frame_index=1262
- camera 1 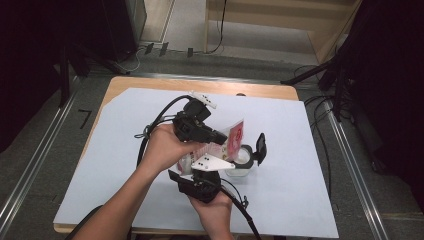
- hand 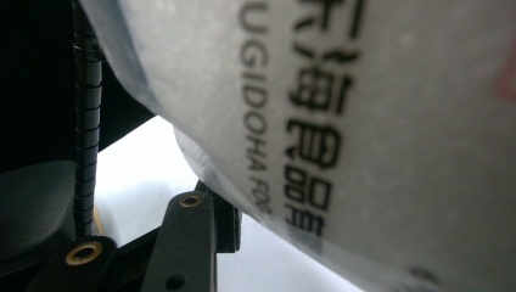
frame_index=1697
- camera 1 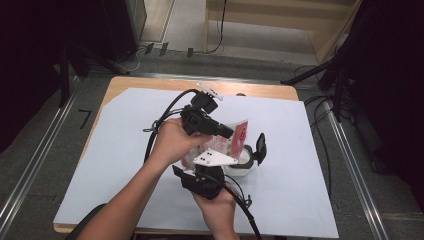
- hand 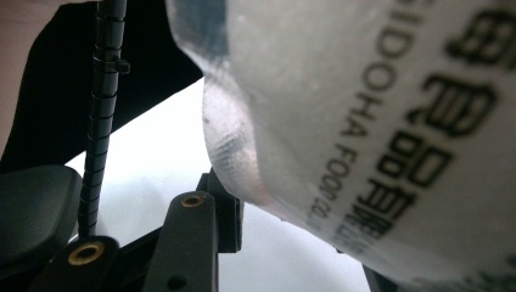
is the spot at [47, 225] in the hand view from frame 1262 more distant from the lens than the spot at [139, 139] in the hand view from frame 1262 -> No
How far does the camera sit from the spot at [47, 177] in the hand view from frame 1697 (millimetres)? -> 202 millimetres
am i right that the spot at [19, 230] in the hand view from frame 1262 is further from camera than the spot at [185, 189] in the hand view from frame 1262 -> No
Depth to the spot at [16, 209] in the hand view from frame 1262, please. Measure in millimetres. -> 170 millimetres
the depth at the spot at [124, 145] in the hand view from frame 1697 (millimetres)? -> 344 millimetres
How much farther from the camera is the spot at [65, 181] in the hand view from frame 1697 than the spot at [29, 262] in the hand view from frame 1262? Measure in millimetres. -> 45 millimetres
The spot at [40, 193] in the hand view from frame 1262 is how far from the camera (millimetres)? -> 181 millimetres
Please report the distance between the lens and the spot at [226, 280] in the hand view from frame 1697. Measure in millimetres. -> 202 millimetres
